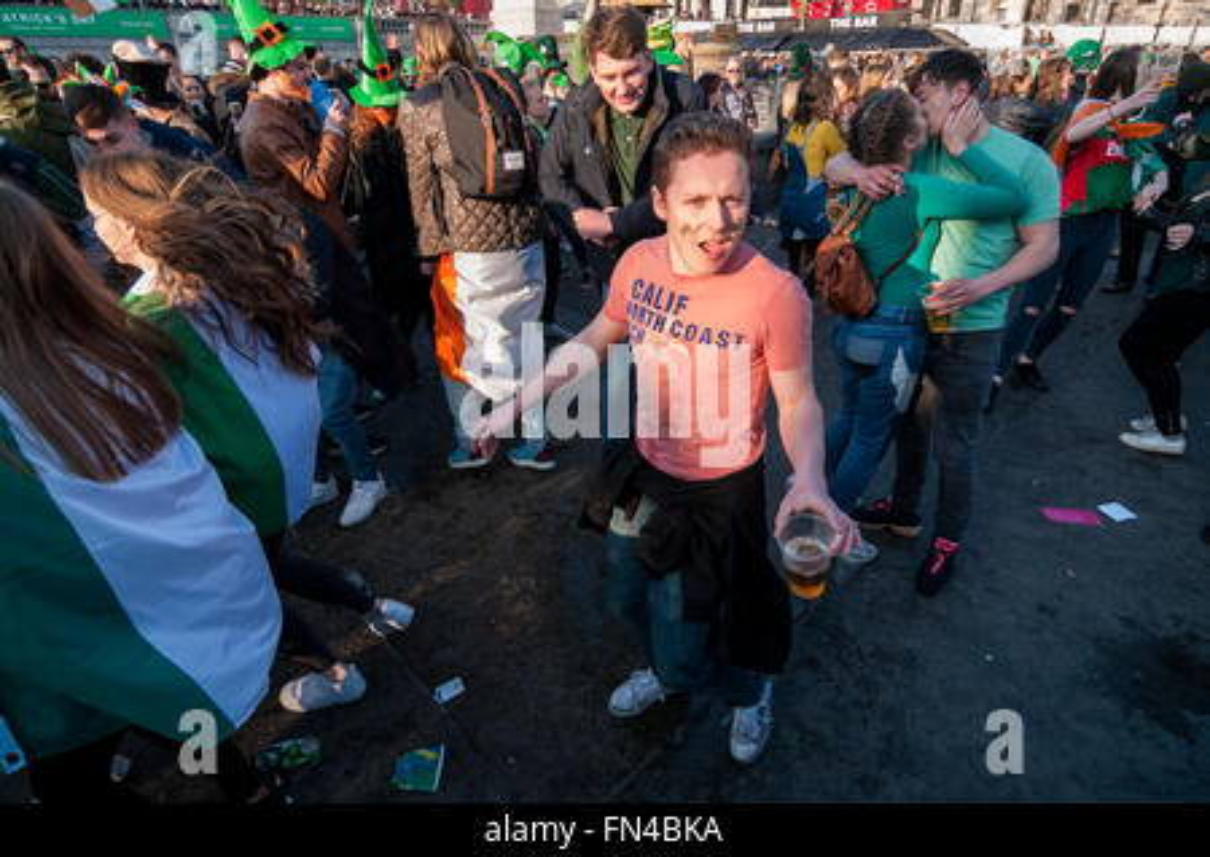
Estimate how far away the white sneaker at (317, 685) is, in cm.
248.6
